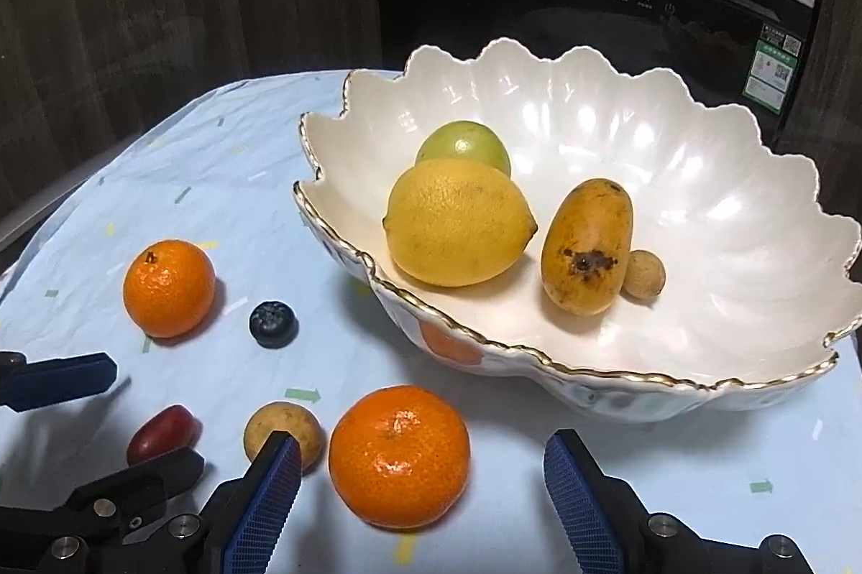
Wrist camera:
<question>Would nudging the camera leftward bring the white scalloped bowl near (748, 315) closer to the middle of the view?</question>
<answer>no</answer>
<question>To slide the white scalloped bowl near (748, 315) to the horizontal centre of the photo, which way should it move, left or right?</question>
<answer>left</answer>
